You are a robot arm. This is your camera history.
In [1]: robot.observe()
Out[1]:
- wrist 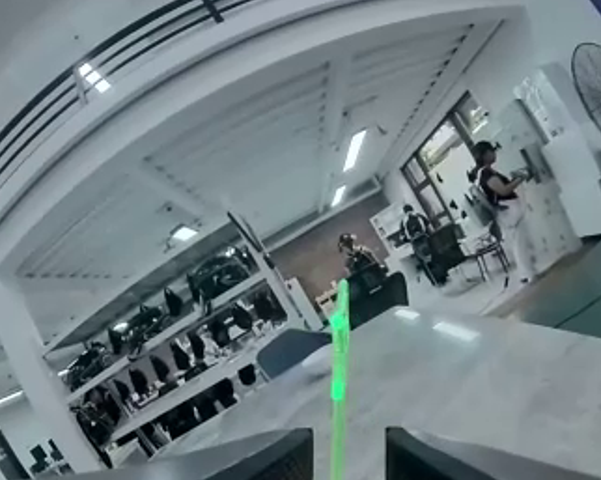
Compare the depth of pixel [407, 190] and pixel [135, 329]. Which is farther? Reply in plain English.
Pixel [407, 190], I'd say.
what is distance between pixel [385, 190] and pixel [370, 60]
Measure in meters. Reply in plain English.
Around 2.49 meters.
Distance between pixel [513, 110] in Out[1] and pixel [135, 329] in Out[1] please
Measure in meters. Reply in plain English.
That's roughly 3.92 meters.
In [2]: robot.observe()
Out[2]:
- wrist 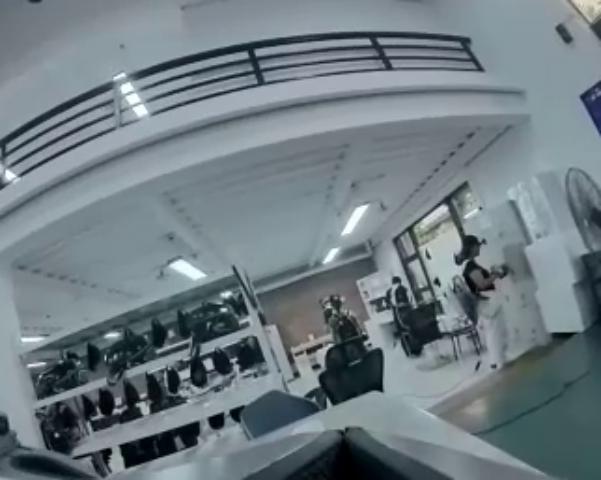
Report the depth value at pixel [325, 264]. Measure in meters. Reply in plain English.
It's 5.02 meters away.
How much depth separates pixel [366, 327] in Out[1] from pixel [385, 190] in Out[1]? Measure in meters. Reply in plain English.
4.03 meters behind.
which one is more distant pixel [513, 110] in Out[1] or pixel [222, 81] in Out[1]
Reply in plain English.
Probably pixel [513, 110] in Out[1].
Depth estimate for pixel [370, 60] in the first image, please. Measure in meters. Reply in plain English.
The depth is 2.74 meters.
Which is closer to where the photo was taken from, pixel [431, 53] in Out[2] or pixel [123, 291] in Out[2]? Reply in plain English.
It looks like pixel [431, 53] in Out[2] is nearer.
